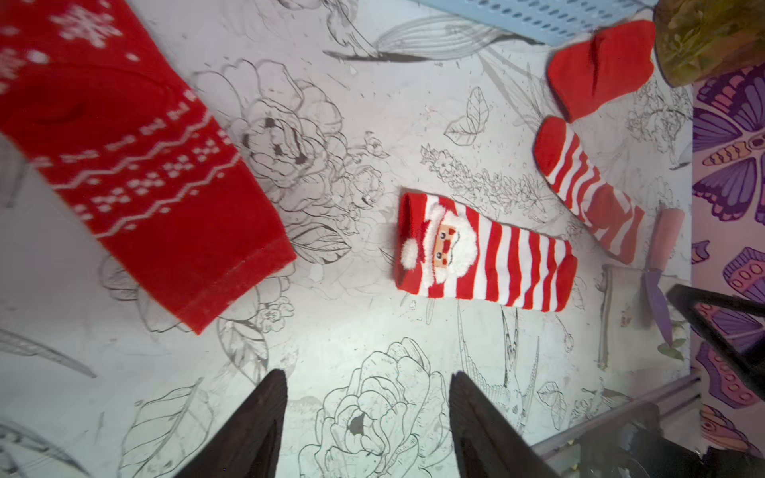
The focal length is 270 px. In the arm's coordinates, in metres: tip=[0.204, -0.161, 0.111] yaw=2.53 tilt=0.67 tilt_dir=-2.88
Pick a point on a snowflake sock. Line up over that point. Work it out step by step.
Snowflake sock: at (123, 144)
Where the gripper would land: (302, 316)
Gap right in the picture: about -0.095 m
Gap up in the picture: about 0.096 m
Picture right, in the arm's axes = (cos(yaw), sin(yaw)) = (cos(2.53), sin(2.53)) = (-0.819, 0.574)
Picture up, in the arm's axes = (-sin(yaw), cos(yaw)) = (-0.574, -0.819)
Move = gap right * picture right + gap up * picture up = -0.095 * (-0.819, 0.574) + 0.096 * (-0.574, -0.819) = (0.023, -0.133) m
Goal = tip + move = (0.204, -0.161) + (0.023, -0.133) = (0.227, -0.294) m
Length of the move = sqrt(0.023^2 + (-0.133)^2) = 0.135 m
Already lined up (within 0.02 m)? 0.135 >= 0.02, so no
